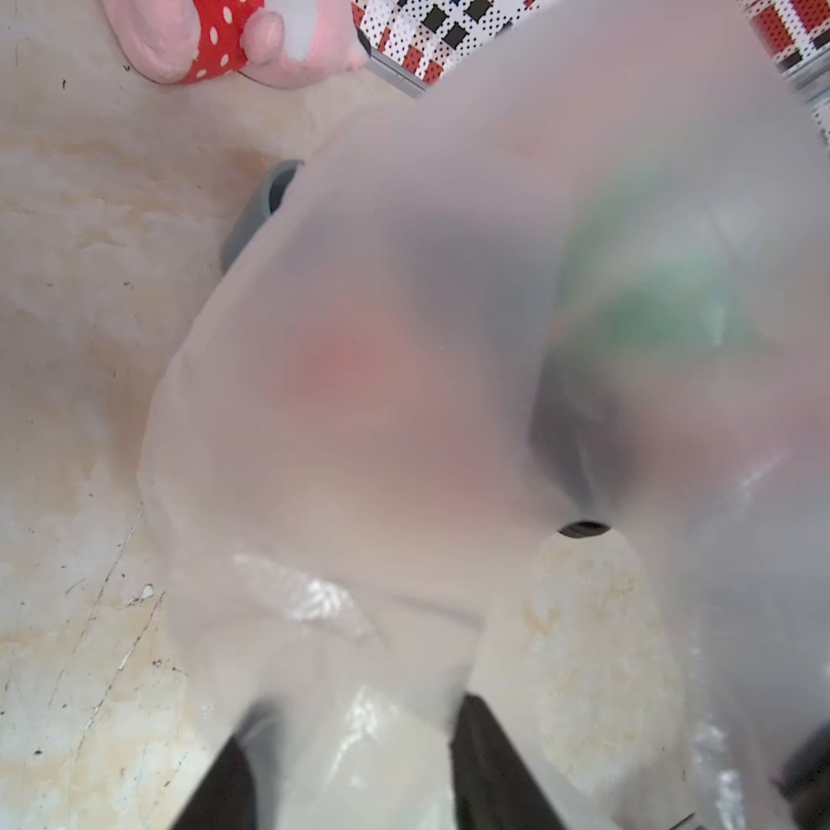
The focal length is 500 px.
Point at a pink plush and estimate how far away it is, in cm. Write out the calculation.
Position in the image: (288, 42)
Endpoints: (120, 44), (367, 44)
Apparent size = 367 - 120 = 247 px
Actual size ≈ 18.6 cm
Depth = focal length * actual size / apparent size = 500 * 18.6 / 247 = 37.7 cm
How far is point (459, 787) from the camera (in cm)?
8.2
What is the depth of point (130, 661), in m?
0.262
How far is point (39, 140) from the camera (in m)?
0.295
